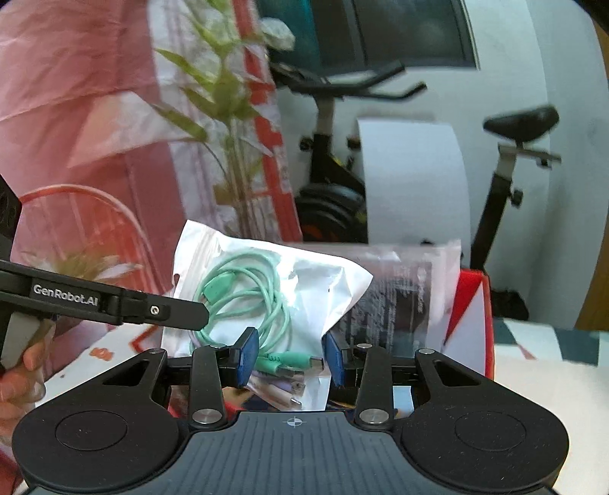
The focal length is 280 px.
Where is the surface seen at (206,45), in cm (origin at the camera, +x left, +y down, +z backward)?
(21.3, -56.2, -53.7)

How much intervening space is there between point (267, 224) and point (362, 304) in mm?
589

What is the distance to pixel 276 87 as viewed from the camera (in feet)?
2.89

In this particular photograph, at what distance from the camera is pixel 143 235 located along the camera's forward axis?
21.14 inches

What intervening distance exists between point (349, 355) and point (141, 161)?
0.57m

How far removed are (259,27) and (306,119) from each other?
381mm

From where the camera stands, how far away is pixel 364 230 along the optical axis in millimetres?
935

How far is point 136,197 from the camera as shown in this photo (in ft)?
1.66

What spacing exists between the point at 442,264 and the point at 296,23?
1.48m

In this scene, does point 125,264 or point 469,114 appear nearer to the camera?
point 125,264

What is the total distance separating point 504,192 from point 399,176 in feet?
1.11

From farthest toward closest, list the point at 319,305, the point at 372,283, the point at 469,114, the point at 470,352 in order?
the point at 469,114 → the point at 372,283 → the point at 470,352 → the point at 319,305

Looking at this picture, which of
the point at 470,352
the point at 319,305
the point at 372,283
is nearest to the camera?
the point at 319,305

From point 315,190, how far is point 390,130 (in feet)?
1.12

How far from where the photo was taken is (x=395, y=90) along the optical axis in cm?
90.1

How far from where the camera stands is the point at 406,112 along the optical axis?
91.5cm

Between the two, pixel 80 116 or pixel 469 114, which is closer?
pixel 80 116

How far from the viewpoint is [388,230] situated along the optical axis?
862 millimetres

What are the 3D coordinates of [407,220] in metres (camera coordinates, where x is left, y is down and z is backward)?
(-0.365, -0.145, -0.835)

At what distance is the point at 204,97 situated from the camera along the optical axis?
0.58m

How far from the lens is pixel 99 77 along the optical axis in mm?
361

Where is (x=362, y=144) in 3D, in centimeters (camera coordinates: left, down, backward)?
(-22.8, -38.9, -83.1)
